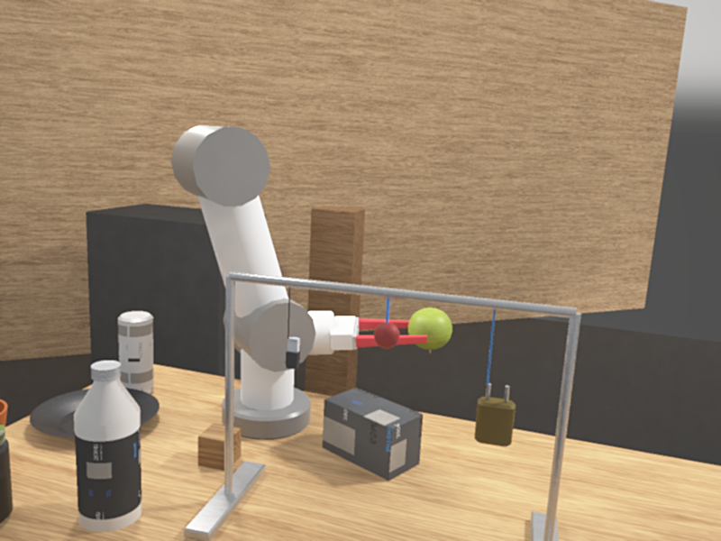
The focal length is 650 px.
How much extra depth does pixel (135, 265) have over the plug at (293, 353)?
185.7 centimeters
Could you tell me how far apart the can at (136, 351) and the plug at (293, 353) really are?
43.4 centimeters
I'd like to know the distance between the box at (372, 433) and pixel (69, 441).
42.7 centimeters
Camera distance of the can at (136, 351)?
104.1 centimeters
